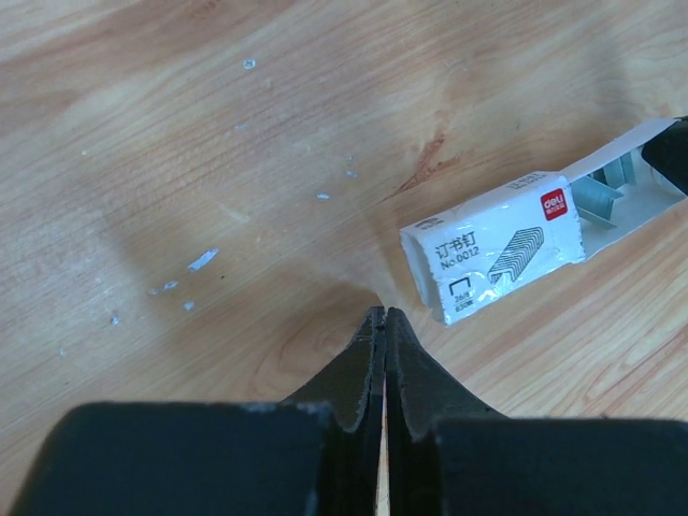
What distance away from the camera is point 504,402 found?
0.18 meters

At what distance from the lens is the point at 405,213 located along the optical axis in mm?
149

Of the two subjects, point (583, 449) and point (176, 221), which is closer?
point (583, 449)

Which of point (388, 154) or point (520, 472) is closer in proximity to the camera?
point (520, 472)

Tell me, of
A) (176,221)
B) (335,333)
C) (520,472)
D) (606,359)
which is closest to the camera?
(520,472)

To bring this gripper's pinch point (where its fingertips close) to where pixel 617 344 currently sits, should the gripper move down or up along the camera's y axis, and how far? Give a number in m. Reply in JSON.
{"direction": "down", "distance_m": 0.020}

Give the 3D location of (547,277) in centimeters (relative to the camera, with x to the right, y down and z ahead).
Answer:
(7.9, 0.8, 17.4)

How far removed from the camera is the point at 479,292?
5.56 inches

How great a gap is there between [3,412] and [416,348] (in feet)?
0.34

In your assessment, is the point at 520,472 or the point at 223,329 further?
the point at 223,329

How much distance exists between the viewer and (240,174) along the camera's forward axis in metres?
0.13

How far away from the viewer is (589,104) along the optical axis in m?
0.16

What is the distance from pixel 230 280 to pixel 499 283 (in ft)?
0.27

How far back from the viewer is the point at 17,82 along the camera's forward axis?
0.366 feet

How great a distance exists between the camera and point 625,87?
16.8 cm

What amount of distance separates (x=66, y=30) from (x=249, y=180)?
0.05 metres

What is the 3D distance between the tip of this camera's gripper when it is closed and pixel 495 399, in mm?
65

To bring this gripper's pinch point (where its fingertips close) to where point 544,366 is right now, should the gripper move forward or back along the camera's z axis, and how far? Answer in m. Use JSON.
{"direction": "forward", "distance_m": 0.034}

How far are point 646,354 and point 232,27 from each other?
0.21 m

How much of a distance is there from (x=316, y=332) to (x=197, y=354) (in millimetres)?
35

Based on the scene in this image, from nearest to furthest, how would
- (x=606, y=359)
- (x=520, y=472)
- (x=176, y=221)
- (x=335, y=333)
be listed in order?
(x=520, y=472)
(x=176, y=221)
(x=335, y=333)
(x=606, y=359)

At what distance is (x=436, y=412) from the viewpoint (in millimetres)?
72

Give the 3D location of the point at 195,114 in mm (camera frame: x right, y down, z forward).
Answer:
(-38, -37, 124)

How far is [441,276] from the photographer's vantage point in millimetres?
136

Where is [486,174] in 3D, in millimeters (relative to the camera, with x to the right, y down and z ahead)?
(49, -29, 156)

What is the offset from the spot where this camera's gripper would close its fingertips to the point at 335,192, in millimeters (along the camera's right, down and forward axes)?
(-15, -38, -8)

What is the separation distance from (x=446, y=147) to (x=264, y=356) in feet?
0.29
